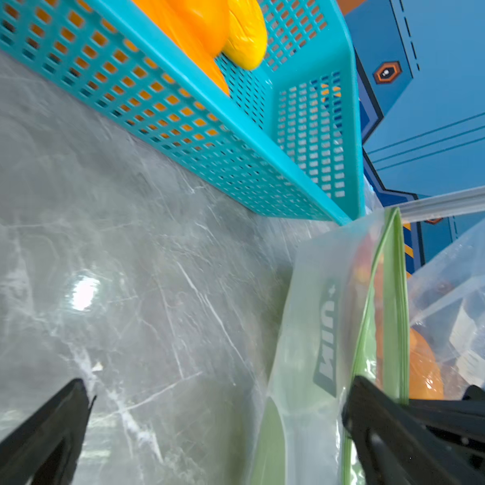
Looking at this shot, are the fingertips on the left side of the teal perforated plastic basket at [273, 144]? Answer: Yes.
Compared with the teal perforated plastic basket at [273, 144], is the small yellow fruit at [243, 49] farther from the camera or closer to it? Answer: farther
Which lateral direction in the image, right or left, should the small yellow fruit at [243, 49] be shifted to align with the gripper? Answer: left
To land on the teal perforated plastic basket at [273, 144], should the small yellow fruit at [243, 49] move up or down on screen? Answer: down
